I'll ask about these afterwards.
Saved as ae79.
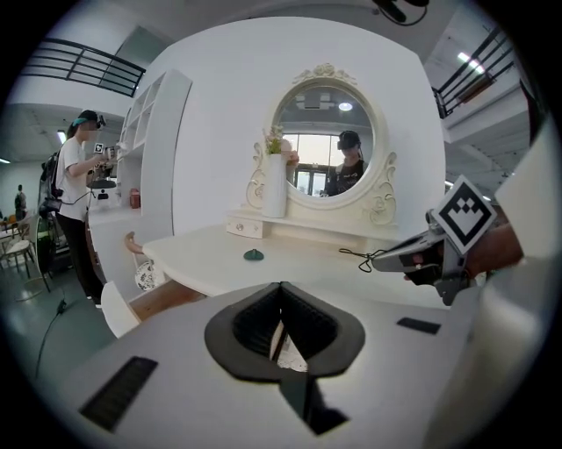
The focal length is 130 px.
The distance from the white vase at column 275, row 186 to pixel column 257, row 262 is 27.9cm.
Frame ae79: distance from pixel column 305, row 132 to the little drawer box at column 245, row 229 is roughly 50.5cm
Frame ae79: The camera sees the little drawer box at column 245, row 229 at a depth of 51.7cm.
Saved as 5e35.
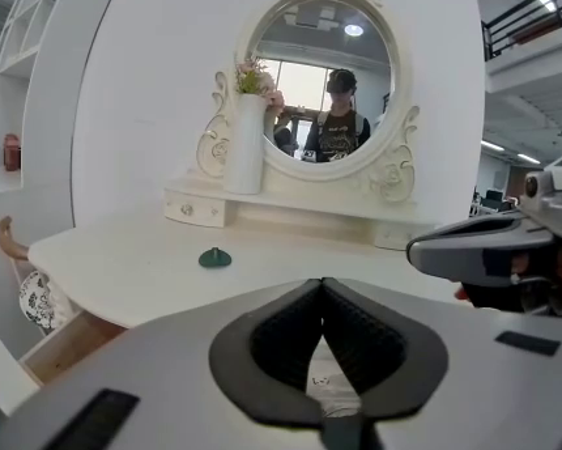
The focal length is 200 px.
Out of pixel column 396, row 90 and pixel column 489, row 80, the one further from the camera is pixel column 489, row 80.
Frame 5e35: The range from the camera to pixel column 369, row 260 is 40.8cm.
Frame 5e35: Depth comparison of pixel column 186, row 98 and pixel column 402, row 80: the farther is pixel column 186, row 98.
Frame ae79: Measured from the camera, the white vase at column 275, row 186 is 48.1cm away.
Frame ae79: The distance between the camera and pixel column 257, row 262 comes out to 34.2cm.
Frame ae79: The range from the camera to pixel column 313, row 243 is 52.3cm.
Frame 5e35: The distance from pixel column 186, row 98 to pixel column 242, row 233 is 45.0cm.
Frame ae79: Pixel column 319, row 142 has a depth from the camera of 52.5cm.
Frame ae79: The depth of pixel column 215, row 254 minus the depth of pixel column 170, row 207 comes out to -51.2cm.
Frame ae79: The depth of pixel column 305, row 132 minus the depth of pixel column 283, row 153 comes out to 7.6cm.
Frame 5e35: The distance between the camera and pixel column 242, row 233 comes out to 49.0cm.
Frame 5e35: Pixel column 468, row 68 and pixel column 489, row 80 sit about 277.5cm from each other.
